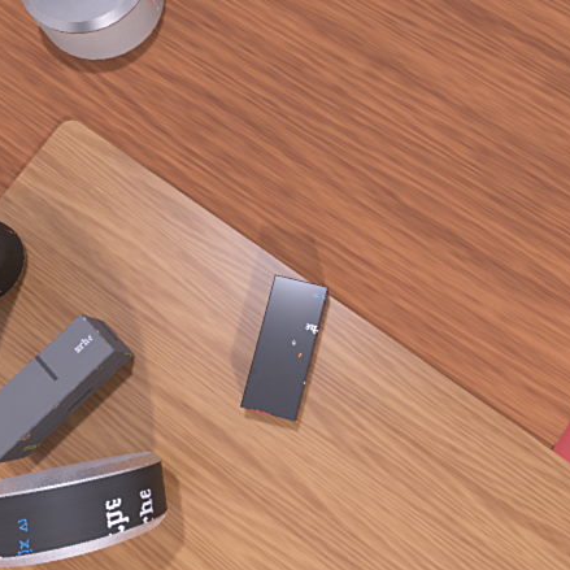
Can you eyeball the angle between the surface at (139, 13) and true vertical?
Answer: 0°
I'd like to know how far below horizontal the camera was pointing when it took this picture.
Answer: 77°
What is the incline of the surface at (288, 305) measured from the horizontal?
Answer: 0°
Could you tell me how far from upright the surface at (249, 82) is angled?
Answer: 90°
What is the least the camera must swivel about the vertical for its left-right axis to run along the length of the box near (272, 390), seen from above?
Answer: 76°
